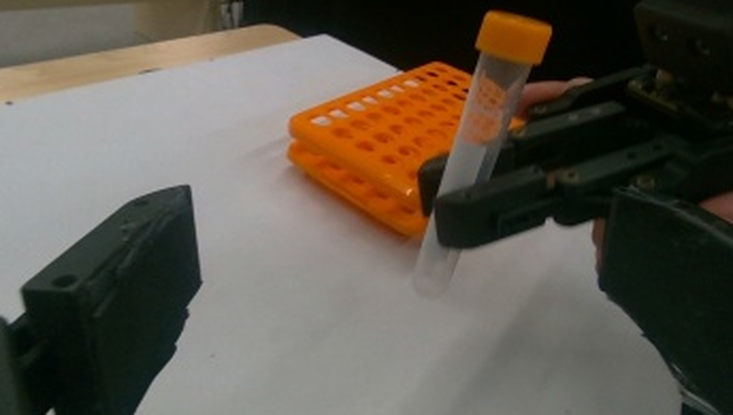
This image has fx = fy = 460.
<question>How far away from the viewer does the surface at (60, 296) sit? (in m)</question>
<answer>0.062 m</answer>
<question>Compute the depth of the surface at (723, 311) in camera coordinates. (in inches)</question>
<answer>2.8 in</answer>
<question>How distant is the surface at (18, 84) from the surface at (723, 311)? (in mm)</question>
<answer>515 mm</answer>
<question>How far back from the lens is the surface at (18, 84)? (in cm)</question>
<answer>40.4 cm</answer>
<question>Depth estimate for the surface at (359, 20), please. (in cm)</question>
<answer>133.1 cm</answer>
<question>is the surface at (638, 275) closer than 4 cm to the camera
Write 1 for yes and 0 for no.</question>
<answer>0</answer>
